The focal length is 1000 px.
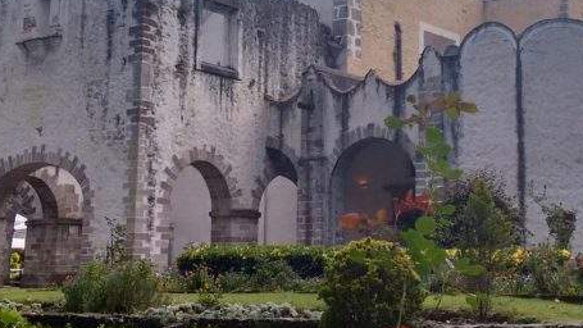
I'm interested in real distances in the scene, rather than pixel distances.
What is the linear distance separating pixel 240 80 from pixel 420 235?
594 inches

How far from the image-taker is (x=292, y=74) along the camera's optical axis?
21392 millimetres

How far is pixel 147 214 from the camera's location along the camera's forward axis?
58.8 feet

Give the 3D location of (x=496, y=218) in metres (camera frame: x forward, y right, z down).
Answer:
(10.76, 2.21, 0.59)

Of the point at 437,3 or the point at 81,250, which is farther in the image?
the point at 437,3

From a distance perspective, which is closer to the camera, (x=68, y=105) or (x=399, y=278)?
(x=399, y=278)

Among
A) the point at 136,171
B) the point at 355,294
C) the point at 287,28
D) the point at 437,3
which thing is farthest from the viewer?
the point at 437,3

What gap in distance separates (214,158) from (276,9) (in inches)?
149

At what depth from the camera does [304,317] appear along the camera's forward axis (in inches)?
365

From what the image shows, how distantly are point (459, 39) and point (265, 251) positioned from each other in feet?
39.8

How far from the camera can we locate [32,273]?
840 inches

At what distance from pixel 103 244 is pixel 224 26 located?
4.97 meters

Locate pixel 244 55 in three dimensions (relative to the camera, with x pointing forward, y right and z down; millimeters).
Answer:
(20112, -947, -2173)

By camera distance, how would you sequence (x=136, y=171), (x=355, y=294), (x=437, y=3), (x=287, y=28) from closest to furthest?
(x=355, y=294) < (x=136, y=171) < (x=287, y=28) < (x=437, y=3)

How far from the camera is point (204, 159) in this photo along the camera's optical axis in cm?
1915

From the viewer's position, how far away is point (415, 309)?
771cm

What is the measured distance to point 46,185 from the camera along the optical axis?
72.0ft

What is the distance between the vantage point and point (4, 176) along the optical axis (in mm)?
20016

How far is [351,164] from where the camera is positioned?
2093 centimetres

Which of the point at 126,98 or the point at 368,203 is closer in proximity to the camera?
the point at 126,98

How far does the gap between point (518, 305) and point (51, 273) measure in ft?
43.3

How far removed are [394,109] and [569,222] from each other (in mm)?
4426

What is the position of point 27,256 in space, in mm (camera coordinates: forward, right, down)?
(21781, -5551, 1936)
